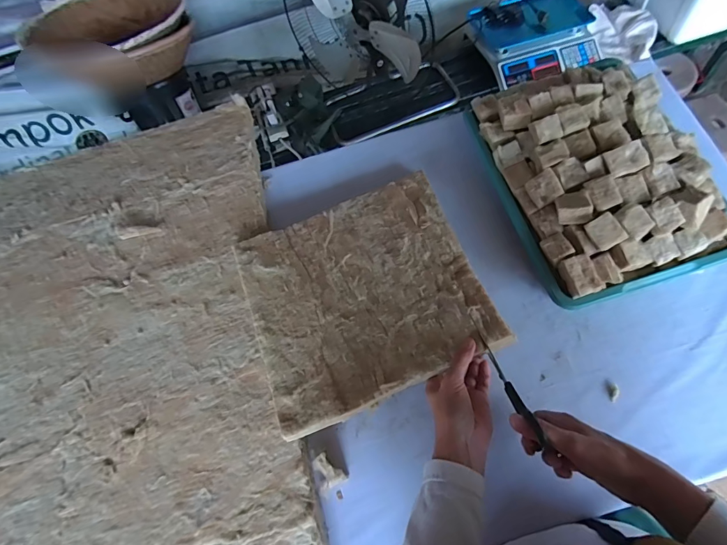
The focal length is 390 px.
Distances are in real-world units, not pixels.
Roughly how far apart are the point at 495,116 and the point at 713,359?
16.96 inches

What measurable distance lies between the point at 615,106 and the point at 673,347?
326 mm

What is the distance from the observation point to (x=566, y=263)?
46.6cm

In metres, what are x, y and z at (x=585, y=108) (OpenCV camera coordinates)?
(0.296, -0.219, 0.499)

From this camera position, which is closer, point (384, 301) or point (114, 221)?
point (384, 301)

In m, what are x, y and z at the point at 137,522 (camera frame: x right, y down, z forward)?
(-0.260, 0.289, 0.481)

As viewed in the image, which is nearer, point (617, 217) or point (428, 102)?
point (617, 217)

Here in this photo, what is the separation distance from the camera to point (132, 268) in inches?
24.15

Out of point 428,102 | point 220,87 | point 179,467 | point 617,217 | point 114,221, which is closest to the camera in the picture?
point 617,217

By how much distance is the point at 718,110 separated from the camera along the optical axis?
1.291 metres

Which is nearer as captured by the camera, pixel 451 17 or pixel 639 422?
pixel 639 422

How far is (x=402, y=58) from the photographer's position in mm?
993

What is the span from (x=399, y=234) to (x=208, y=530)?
0.420 meters

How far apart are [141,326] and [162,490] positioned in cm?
21.4

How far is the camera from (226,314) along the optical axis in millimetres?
561

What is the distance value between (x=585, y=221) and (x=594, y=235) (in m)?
0.021

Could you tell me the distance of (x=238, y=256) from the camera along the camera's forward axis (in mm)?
558

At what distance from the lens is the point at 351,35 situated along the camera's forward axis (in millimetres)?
1021

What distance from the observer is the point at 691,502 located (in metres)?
0.305

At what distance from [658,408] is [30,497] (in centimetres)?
78.0

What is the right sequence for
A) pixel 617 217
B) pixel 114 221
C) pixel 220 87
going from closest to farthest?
pixel 617 217 < pixel 114 221 < pixel 220 87

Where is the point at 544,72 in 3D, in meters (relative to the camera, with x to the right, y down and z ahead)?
(0.531, -0.585, 1.101)

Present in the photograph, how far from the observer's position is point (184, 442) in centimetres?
50.9
